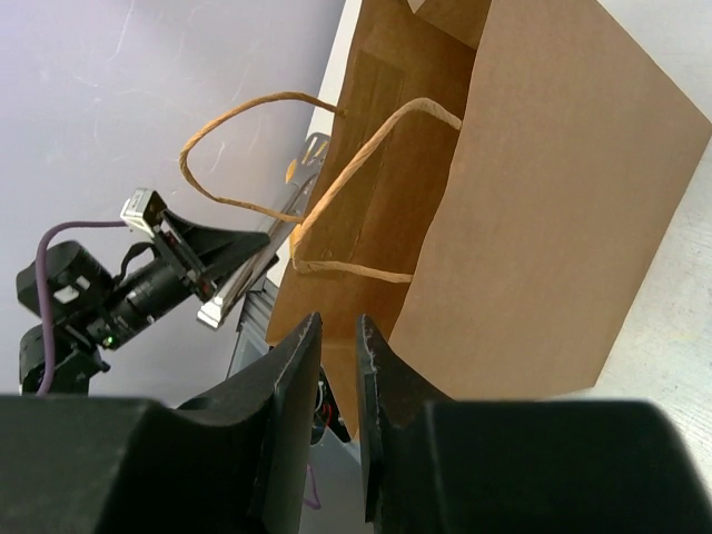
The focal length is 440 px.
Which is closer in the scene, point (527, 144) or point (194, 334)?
point (527, 144)

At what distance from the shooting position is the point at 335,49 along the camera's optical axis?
791mm

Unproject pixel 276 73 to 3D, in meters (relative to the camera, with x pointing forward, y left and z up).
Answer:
(0.793, 0.146, 0.366)

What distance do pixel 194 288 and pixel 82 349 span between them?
0.12 metres

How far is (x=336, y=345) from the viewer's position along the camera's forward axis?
295mm

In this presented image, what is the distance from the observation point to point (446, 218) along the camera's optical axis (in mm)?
202

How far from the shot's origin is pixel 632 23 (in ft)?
1.40

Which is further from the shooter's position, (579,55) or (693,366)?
(693,366)

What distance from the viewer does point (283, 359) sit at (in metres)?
0.10

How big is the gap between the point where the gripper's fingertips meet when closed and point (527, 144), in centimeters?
14.0

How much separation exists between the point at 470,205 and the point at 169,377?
868 mm

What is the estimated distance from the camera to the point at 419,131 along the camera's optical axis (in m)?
0.30

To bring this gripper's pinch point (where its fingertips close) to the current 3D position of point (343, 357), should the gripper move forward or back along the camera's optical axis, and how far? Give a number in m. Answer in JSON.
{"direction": "forward", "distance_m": 0.126}

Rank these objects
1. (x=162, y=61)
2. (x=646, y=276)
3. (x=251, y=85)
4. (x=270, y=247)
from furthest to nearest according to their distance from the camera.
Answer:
(x=251, y=85)
(x=162, y=61)
(x=270, y=247)
(x=646, y=276)

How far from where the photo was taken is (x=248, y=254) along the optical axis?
475mm

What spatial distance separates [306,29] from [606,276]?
2.300 feet

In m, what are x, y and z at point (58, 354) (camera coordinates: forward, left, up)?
(0.428, 0.296, -0.080)

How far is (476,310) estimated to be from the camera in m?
0.25

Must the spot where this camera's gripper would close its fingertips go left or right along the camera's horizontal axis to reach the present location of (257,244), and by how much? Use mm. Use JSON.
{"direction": "left", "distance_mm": 102}

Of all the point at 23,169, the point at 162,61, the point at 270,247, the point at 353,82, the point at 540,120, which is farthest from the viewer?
the point at 162,61

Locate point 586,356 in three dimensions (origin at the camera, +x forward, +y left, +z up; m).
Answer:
(0.390, -0.208, -0.075)

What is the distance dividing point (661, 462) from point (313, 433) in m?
0.74

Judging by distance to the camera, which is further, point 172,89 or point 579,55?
point 172,89

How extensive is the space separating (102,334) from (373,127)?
14.21 inches

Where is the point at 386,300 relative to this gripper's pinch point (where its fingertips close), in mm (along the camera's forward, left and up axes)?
(195, -30, -5)

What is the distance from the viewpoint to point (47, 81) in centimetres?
60.1

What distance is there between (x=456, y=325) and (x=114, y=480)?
0.728 ft
